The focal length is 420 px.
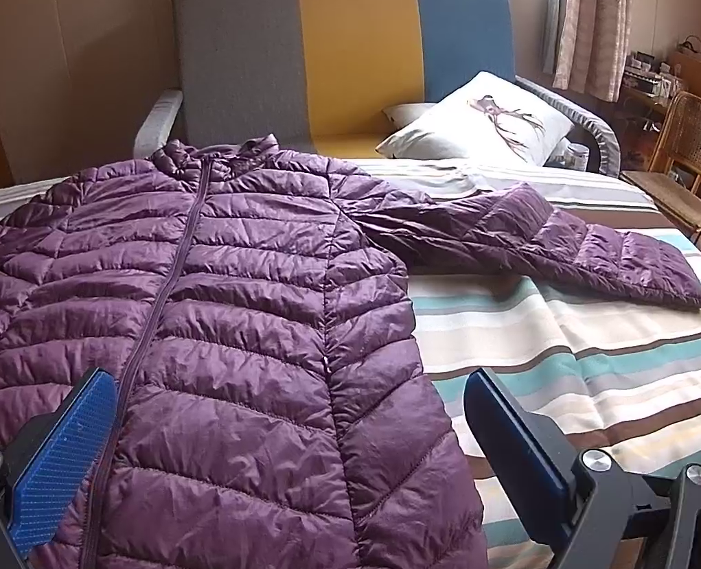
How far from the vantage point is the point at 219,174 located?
56.7cm

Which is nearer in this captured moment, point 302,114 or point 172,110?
point 172,110

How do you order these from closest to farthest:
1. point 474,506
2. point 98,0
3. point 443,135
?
point 474,506, point 443,135, point 98,0

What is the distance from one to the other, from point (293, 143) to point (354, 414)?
107.0cm

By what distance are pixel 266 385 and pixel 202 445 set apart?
6.9 cm

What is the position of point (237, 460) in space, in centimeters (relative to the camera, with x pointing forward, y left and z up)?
(24.2, 6.7, -11.2)

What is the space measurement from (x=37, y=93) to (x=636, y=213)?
2046mm

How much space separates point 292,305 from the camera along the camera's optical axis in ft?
1.232

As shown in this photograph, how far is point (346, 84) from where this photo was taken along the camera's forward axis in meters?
1.213

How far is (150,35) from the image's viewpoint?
124.9cm

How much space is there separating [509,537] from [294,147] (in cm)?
113.4

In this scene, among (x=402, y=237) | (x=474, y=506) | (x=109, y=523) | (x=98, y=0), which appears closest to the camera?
(x=109, y=523)

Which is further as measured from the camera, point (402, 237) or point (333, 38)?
point (333, 38)

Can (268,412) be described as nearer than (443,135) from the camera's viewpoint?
Yes

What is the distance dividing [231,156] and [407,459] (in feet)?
1.676

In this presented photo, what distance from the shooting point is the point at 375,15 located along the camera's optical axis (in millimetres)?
1138

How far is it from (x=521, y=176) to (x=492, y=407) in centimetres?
65.9

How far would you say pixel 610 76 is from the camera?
1.424m

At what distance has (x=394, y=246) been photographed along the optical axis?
0.480 metres

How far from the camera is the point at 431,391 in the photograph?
0.310 m

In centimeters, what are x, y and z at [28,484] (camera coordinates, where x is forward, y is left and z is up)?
(6.1, 6.4, -4.4)

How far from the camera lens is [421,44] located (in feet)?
3.982

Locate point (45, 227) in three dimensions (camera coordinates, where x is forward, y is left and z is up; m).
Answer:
(0.436, 0.391, 0.069)
